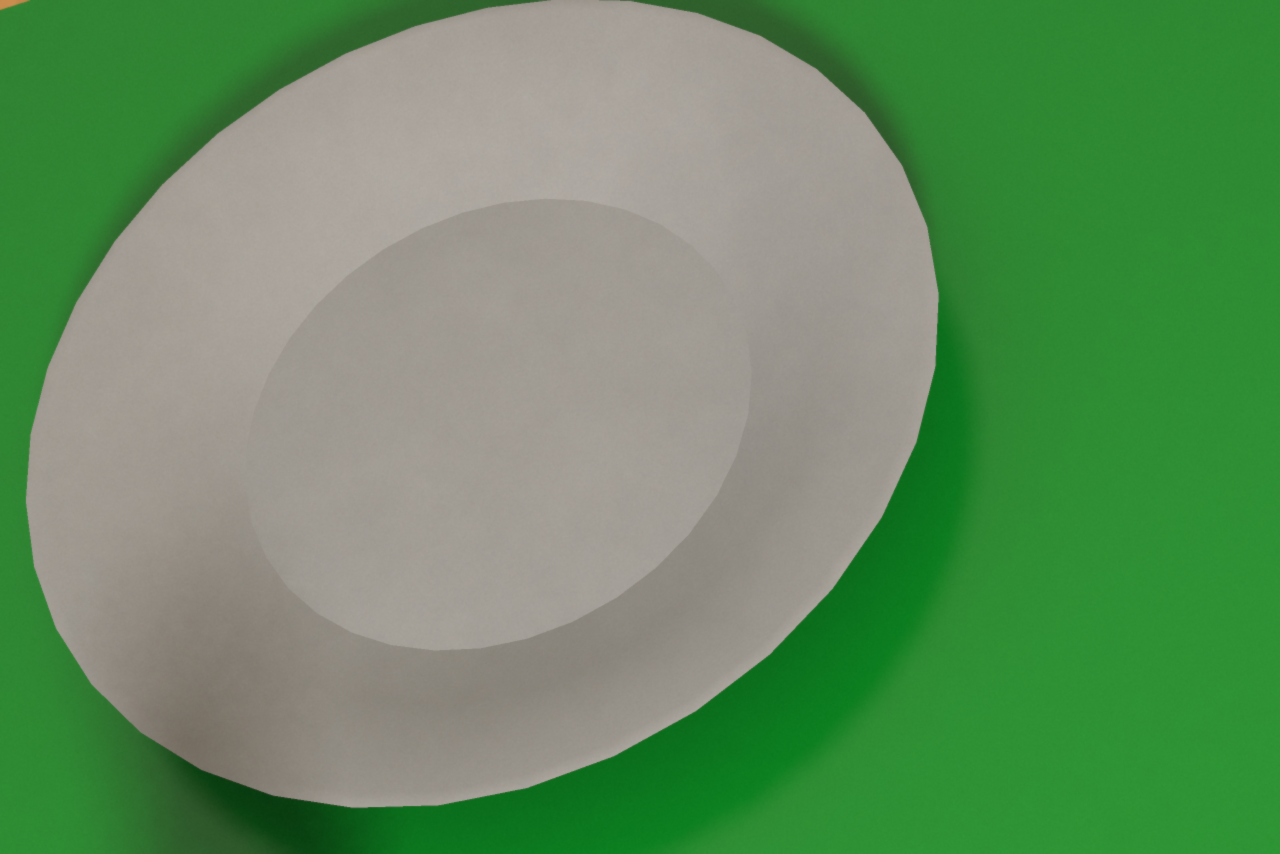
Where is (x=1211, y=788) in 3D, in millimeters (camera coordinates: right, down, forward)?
(106, 67, 496)

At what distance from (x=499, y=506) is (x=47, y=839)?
11.8cm

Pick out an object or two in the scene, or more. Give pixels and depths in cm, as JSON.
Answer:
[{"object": "plate", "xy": [482, 403], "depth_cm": 58.8}]

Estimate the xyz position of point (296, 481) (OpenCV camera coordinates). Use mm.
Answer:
(-76, 12, 590)

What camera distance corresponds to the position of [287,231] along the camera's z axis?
0.622 meters

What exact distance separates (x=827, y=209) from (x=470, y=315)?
86 millimetres

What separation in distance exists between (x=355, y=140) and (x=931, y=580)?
0.600 ft

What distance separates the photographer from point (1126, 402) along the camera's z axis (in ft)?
1.793

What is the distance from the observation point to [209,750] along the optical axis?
53.7 centimetres

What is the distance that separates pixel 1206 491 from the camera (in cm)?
53.0

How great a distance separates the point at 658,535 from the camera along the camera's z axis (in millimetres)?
556

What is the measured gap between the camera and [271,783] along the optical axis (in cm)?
52.8

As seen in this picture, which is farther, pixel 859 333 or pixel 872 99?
pixel 872 99

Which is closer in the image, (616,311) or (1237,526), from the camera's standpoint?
(1237,526)

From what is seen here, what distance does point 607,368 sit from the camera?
58.3cm

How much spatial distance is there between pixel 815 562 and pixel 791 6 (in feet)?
0.545

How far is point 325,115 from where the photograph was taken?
2.061 feet
